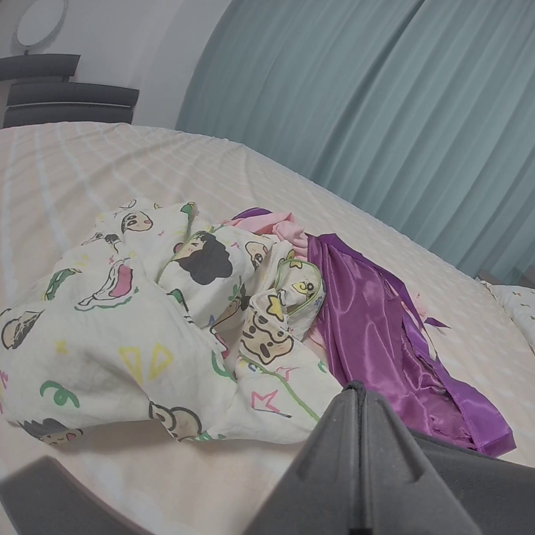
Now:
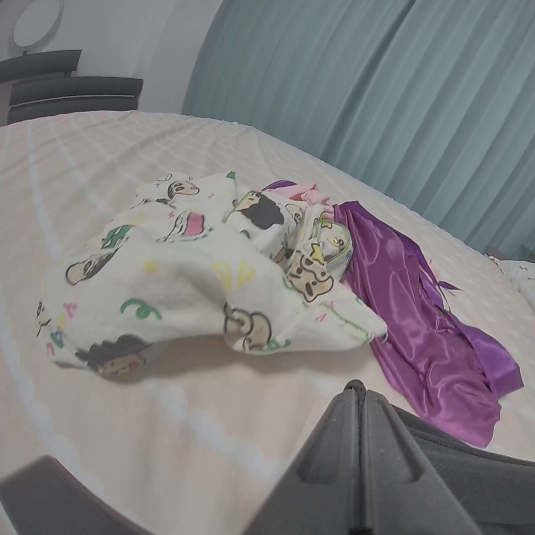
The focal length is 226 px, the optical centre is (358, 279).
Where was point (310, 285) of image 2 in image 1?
[265, 346]
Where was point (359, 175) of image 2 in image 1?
[351, 194]
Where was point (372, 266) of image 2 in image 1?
[346, 315]
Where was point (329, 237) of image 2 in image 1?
[296, 282]
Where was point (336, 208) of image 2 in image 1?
[311, 241]
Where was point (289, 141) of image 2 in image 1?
[280, 159]
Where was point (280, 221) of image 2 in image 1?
[226, 272]
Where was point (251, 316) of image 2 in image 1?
[171, 412]
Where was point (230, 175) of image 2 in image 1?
[185, 208]
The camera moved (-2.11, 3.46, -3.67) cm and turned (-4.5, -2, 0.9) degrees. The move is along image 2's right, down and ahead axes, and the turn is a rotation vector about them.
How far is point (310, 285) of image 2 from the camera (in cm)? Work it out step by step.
In image 1: (265, 346)
Lens distortion: too large to triangulate
Depth: about 20.4 cm
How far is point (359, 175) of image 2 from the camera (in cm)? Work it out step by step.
In image 1: (351, 194)
Lens distortion: too large to triangulate
Depth: about 137.9 cm
